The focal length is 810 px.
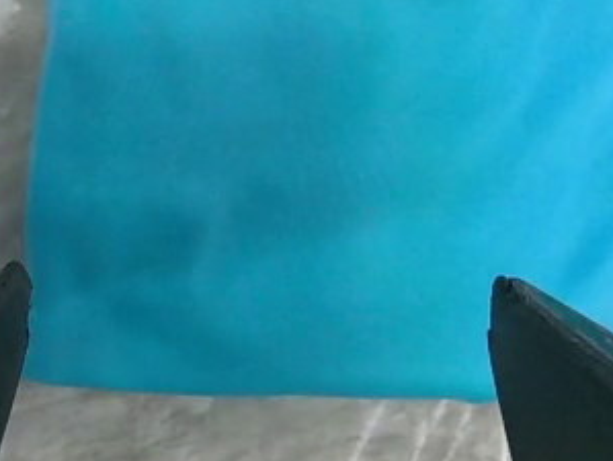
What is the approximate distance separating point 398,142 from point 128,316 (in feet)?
0.315

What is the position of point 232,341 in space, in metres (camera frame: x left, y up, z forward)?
(0.022, -0.032, 0.238)

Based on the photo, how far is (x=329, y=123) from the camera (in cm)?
23.4

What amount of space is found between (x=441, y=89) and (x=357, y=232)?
0.052m

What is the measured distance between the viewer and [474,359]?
27.7 centimetres

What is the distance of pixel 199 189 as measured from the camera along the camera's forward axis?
21.9 cm

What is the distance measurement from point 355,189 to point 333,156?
13 mm

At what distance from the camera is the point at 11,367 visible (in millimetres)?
142

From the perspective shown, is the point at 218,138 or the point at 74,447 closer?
the point at 218,138

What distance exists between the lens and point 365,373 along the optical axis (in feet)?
0.851

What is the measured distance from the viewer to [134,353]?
226 mm

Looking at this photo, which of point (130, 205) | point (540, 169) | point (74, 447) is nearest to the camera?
point (130, 205)

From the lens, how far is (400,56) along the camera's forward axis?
24.1 cm

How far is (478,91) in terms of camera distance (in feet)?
0.844

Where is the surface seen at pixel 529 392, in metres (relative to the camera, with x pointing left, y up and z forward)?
(-0.035, -0.025, 0.127)

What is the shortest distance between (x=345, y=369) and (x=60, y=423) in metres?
0.088

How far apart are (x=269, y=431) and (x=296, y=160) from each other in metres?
0.103

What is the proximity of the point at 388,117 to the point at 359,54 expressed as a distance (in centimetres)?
2.2

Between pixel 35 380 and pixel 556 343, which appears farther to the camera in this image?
pixel 35 380

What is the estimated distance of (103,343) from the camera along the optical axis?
220 mm

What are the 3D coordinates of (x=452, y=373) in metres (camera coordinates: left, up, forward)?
(-0.049, -0.048, 0.275)

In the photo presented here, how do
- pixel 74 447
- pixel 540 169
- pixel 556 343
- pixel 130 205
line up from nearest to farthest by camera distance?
1. pixel 556 343
2. pixel 130 205
3. pixel 74 447
4. pixel 540 169

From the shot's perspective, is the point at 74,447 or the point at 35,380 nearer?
the point at 35,380
